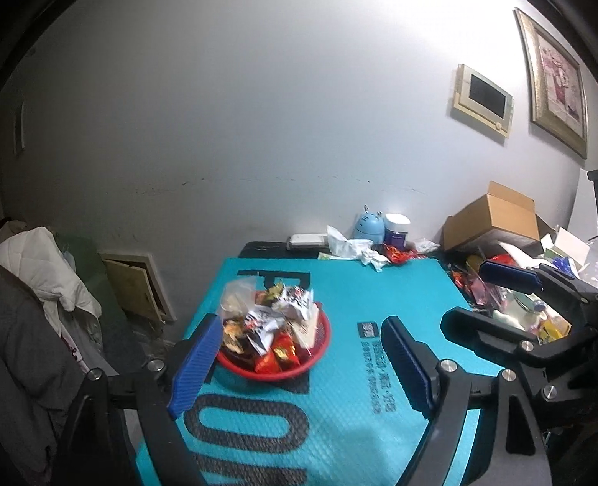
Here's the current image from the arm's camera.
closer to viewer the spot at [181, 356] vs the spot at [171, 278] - the spot at [181, 356]
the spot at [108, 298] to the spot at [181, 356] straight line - 1118 mm
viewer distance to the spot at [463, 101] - 446 mm
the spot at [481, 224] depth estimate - 449 mm
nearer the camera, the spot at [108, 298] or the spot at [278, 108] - the spot at [278, 108]
